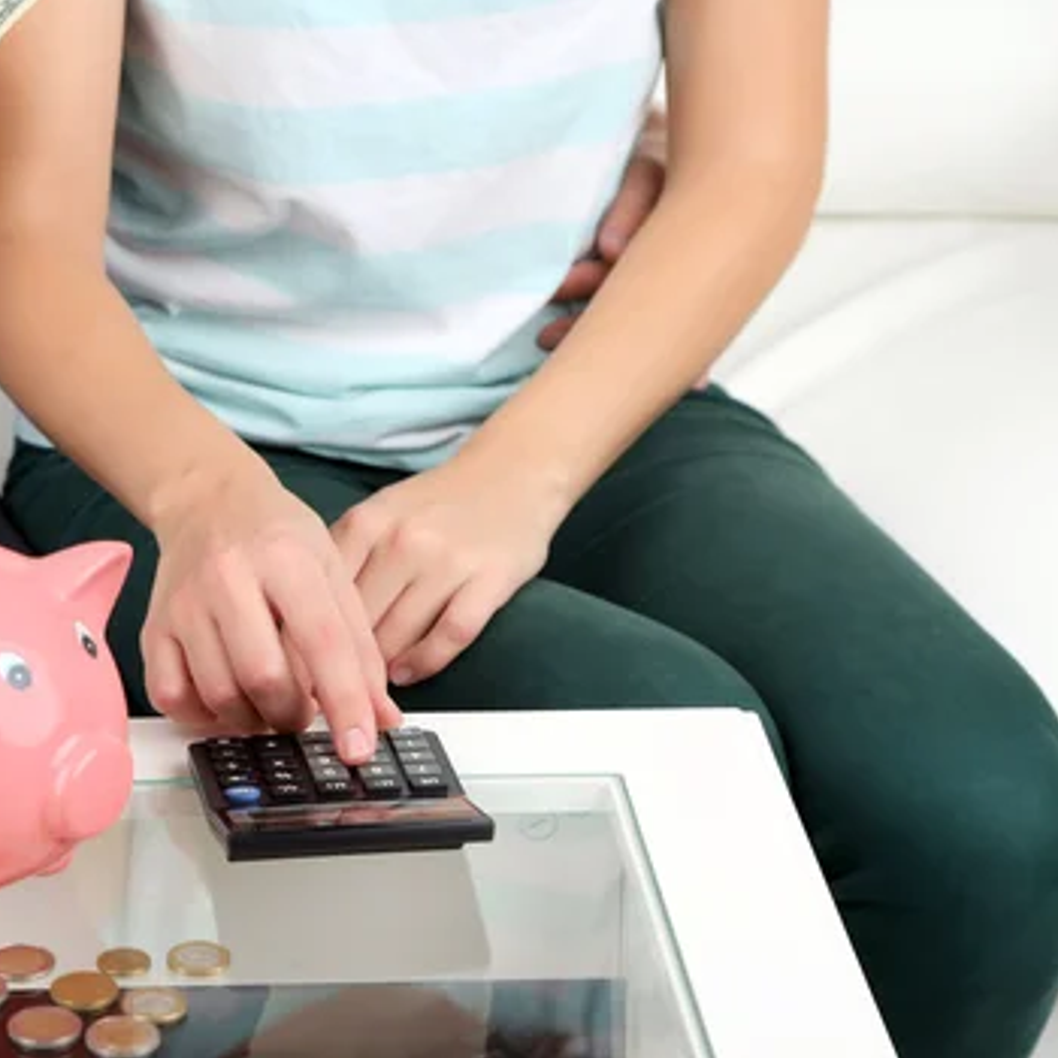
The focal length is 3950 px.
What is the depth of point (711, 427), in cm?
192.7
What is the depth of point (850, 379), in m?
2.228
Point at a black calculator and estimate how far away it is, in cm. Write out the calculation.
Location: (334, 796)
Endpoints: (197, 787), (488, 814)
Apparent size = sqrt((488 - 197)**2 + (814 - 787)**2) = 292 px
True size ~ 11.2 cm
Depth = focal length * true size / apparent size = 3950 * 11.2 / 292 = 151.5 cm
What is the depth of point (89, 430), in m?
1.750
